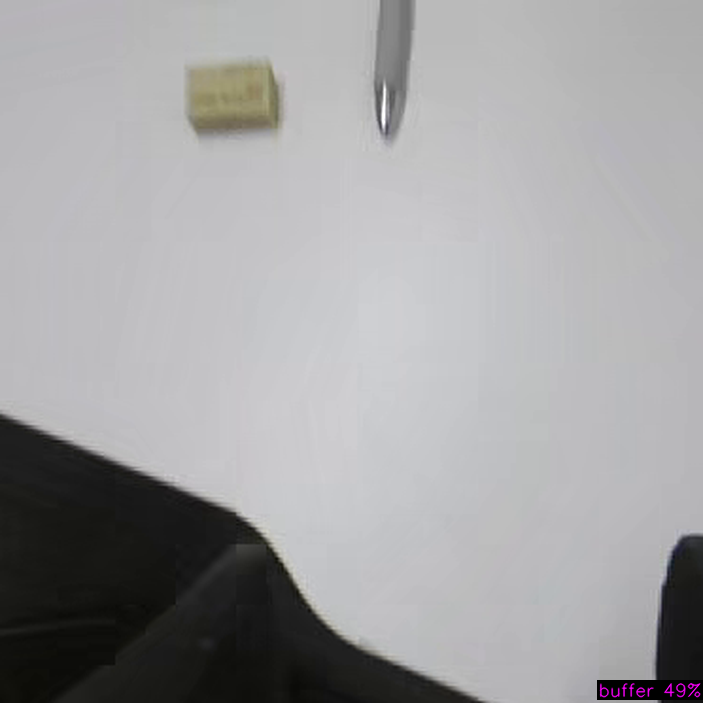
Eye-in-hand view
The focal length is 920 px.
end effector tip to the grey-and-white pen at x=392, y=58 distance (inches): 11.2
